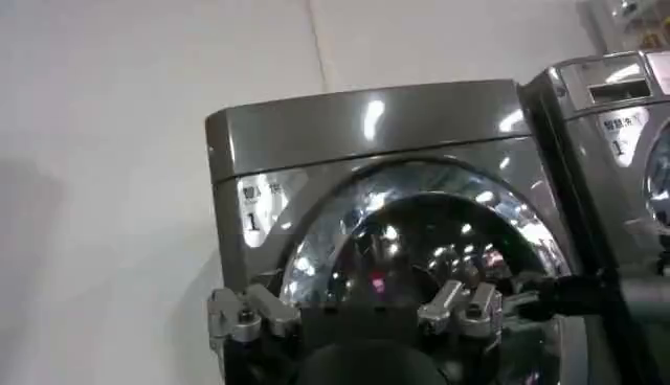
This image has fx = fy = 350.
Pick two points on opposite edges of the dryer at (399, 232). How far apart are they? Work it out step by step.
Actual size ≈ 67.7 cm
Opposite edges: (219, 235), (565, 231)
Size in pixels = √((565 - 219)² + (235 - 231)²) = 346 px
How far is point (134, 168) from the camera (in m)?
1.247
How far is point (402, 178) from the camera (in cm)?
62.2
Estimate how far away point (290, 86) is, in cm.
145.0
